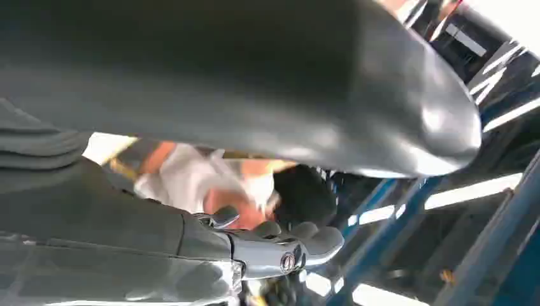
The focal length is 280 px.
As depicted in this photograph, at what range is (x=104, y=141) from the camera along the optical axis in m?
0.594
